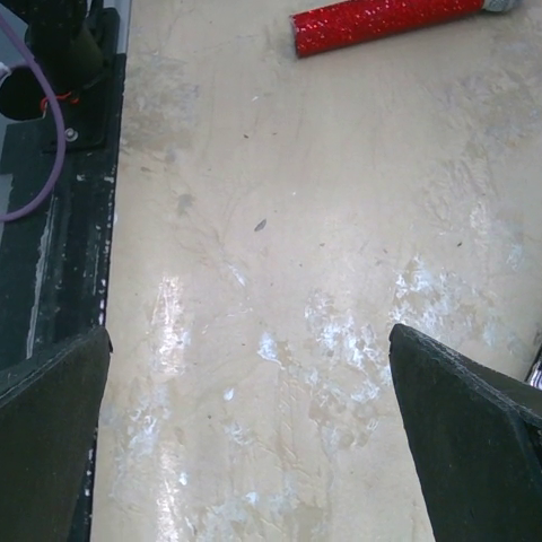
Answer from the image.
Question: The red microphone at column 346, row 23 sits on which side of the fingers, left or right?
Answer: right

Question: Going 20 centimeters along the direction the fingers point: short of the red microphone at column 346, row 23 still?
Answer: Yep

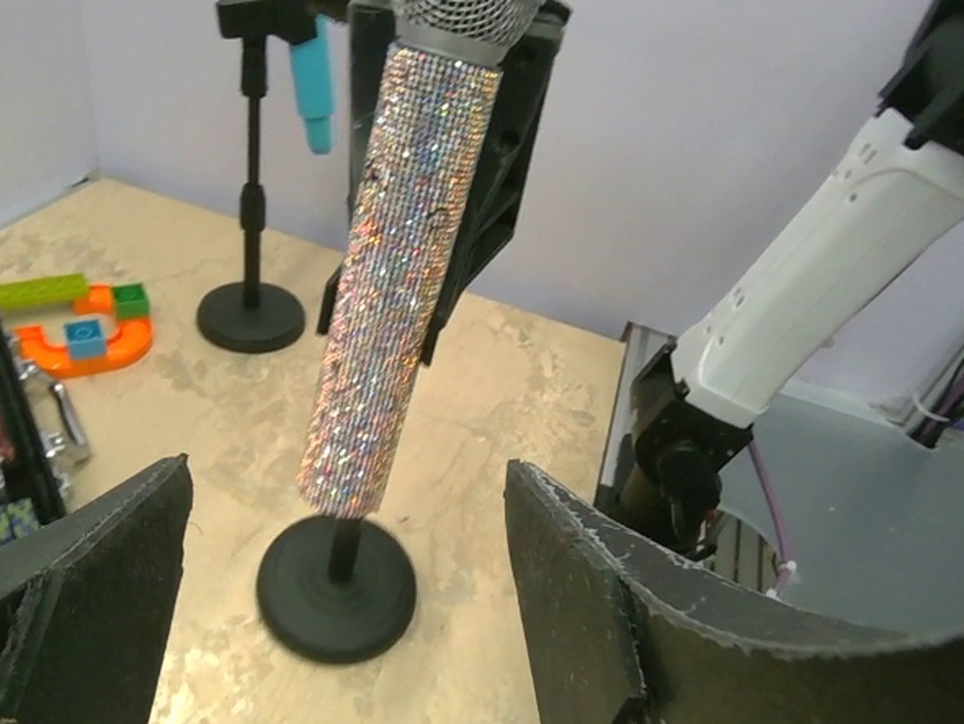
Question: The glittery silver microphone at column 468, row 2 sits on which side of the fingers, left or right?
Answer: right

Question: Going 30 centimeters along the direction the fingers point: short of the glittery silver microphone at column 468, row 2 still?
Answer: Nope

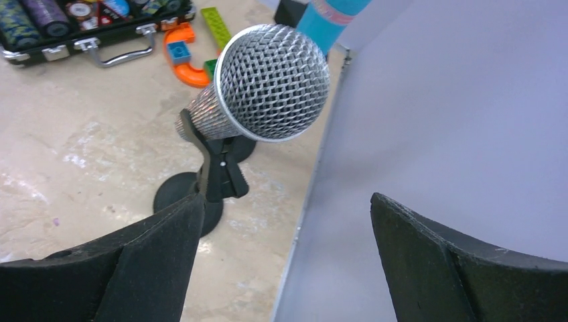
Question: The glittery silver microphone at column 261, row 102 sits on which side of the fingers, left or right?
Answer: left

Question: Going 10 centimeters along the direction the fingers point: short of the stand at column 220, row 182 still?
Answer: Nope

